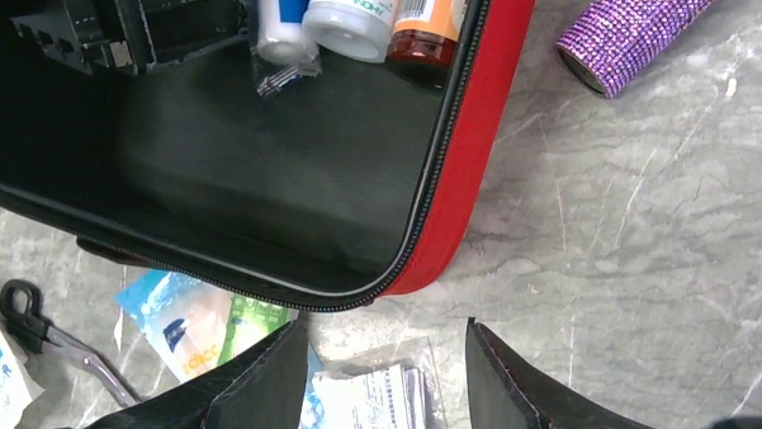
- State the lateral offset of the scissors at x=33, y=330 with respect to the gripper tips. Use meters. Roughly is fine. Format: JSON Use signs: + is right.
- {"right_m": -0.26}
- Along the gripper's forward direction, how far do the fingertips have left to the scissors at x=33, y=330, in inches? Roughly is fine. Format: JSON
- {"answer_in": 4}
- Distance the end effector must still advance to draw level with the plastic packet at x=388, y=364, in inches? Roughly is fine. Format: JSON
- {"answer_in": 2}
